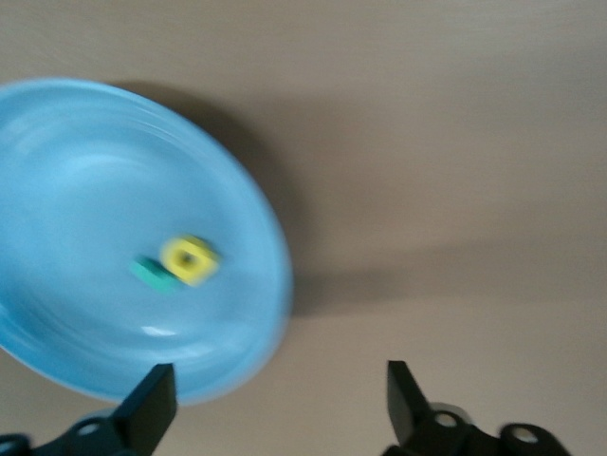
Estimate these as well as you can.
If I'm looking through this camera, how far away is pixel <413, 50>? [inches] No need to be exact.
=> I'd estimate 7in.
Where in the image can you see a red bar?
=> I can't spot any red bar.
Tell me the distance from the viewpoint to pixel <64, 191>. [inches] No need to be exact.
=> It's about 8in away.
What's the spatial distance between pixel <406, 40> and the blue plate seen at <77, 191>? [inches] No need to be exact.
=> Close to 8in.
